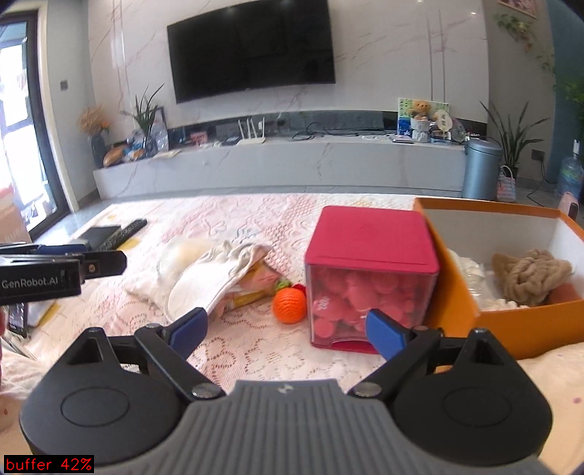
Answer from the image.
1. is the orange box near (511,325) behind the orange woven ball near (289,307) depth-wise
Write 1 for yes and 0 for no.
0
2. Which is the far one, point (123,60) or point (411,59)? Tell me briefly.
From the camera's viewpoint, the farther of point (123,60) and point (411,59) is point (123,60).
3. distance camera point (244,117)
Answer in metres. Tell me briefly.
From the viewpoint of this photo, point (244,117) is 1.84 metres away.
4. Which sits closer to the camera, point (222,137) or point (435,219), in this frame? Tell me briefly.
Comparing how far point (222,137) and point (435,219) are from the camera, the nearer is point (435,219).
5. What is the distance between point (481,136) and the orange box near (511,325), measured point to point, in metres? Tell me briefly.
The direct distance between point (481,136) and the orange box near (511,325) works out to 2.05 metres.
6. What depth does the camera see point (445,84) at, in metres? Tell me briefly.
The estimated depth of point (445,84) from the camera is 1.42 metres.
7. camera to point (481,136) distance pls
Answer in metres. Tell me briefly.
In camera coordinates, point (481,136) has a depth of 1.53 metres.
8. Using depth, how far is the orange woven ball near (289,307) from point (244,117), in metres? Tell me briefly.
As the crow flies, the orange woven ball near (289,307) to point (244,117) is 1.87 metres.
